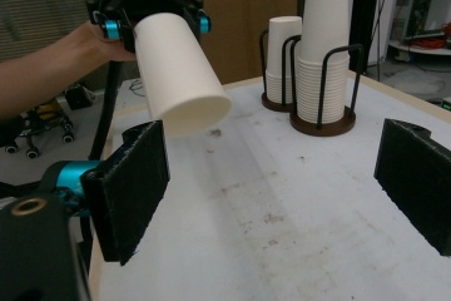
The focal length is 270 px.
How far is the held cup at (178,75) from me, looking through this camera? Measure in mm.
=> 201 millimetres
Across, is the held cup at (178,75) bigger than 30 millimetres?
=> Yes
How long is the held cup at (178,75) in reality? Measure in mm.
=> 106 millimetres
